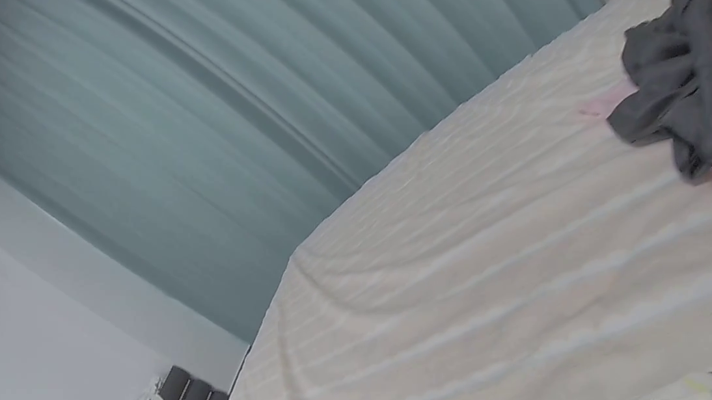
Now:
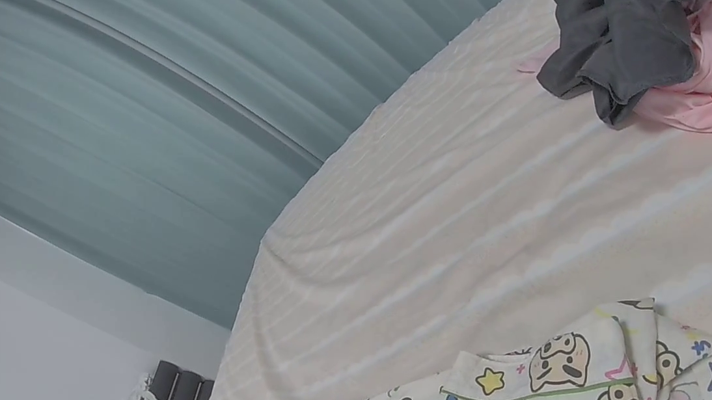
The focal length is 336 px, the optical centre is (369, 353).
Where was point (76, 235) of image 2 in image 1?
[104, 230]
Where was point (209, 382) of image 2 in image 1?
[221, 395]
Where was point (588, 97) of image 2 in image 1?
[663, 148]
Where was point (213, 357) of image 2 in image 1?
[229, 370]
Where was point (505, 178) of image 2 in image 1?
[573, 222]
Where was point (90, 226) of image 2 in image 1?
[118, 223]
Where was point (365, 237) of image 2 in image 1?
[411, 267]
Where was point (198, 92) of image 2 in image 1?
[242, 102]
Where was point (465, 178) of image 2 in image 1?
[526, 217]
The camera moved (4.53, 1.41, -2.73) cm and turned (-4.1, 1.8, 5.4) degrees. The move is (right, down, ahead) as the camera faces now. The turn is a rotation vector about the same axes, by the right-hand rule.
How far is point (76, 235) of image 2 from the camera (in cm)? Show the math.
Match in image 1: (104, 230)
Lens distortion: too large to triangulate
Estimated depth: about 174.6 cm
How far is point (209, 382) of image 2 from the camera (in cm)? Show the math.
Match in image 1: (221, 395)
Lens distortion: too large to triangulate
Estimated depth: about 238.7 cm
